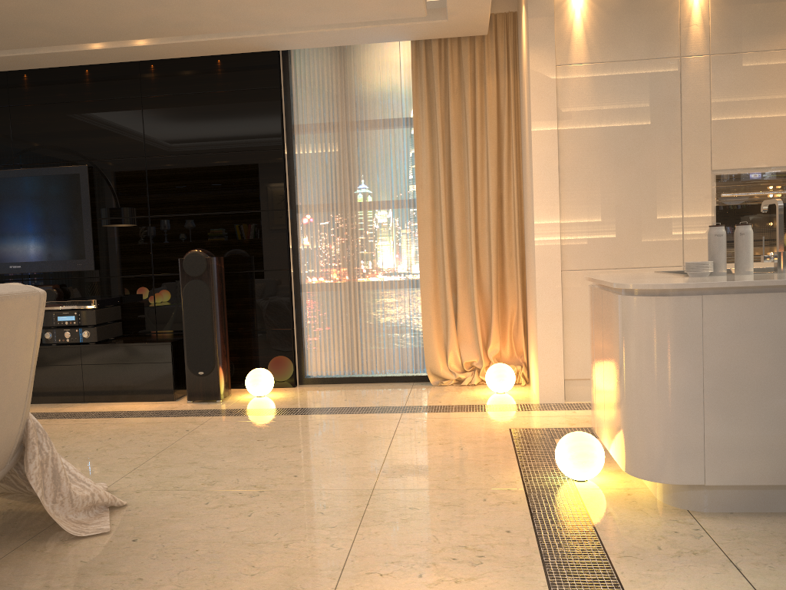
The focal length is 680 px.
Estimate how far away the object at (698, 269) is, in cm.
283.4
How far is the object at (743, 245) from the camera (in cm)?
283.9
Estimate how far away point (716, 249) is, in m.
2.82
